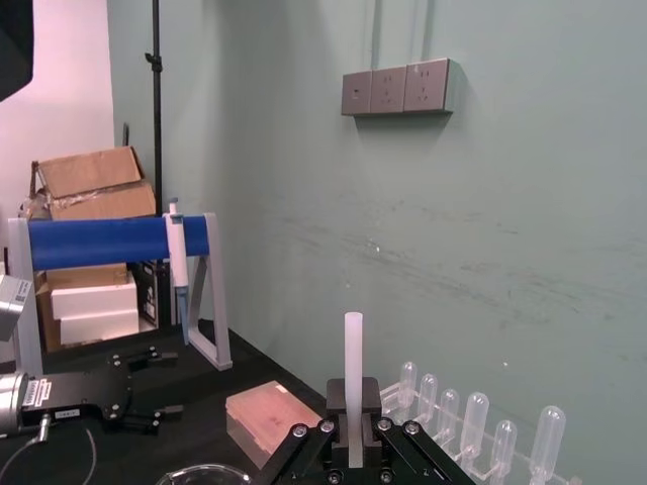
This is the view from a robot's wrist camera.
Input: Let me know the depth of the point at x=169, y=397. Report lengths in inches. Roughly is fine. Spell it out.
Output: twenty-five inches
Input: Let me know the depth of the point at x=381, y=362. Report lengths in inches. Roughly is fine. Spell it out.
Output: thirty-seven inches
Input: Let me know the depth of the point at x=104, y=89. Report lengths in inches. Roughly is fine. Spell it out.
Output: ninety-two inches
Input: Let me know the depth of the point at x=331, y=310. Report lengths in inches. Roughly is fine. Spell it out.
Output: forty-one inches
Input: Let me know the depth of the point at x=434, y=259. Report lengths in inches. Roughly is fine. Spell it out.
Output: thirty-one inches
